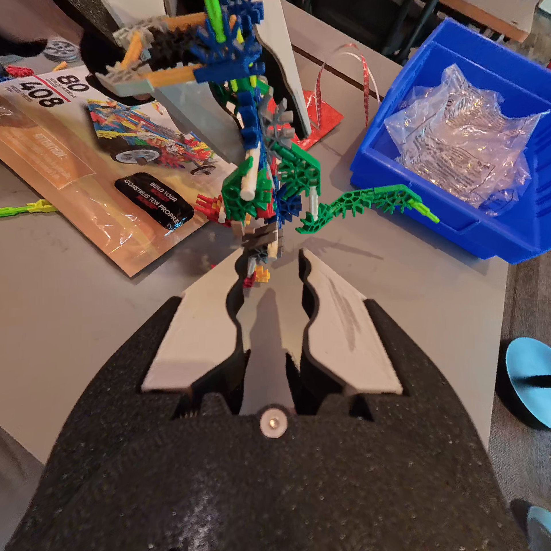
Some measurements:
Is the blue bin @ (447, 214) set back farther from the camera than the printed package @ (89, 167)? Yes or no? yes
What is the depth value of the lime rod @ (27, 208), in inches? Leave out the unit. 7.5
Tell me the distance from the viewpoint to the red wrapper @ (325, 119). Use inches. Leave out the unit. 12.9
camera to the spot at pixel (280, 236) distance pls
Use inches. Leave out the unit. 6.0
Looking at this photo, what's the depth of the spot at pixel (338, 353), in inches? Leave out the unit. 2.8
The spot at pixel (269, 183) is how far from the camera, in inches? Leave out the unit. 4.5
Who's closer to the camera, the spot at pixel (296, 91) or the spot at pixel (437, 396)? spot at pixel (437, 396)
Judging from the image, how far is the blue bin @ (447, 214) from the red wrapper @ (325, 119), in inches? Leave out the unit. 8.3
